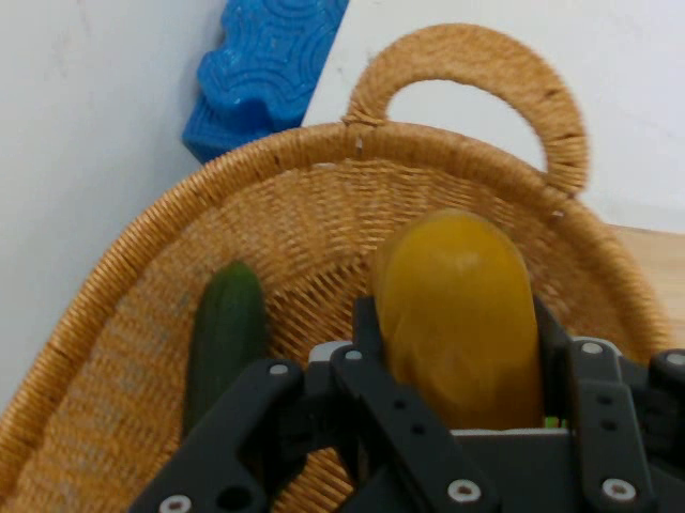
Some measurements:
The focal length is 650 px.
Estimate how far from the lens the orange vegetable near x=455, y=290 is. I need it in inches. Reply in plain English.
The distance between the lens and the orange vegetable near x=455, y=290 is 6.1 inches.

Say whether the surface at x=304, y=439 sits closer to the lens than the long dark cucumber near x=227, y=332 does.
Yes

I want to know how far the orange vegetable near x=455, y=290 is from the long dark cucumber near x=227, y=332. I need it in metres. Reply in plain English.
The actual distance between the orange vegetable near x=455, y=290 and the long dark cucumber near x=227, y=332 is close to 0.183 metres.

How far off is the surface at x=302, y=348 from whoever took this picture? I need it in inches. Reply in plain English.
From the lens, the surface at x=302, y=348 is about 13.7 inches away.

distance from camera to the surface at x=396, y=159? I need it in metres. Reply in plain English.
The surface at x=396, y=159 is at a depth of 0.308 metres.

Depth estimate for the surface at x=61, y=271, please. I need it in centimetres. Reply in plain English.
The distance from the camera to the surface at x=61, y=271 is 44.3 centimetres.

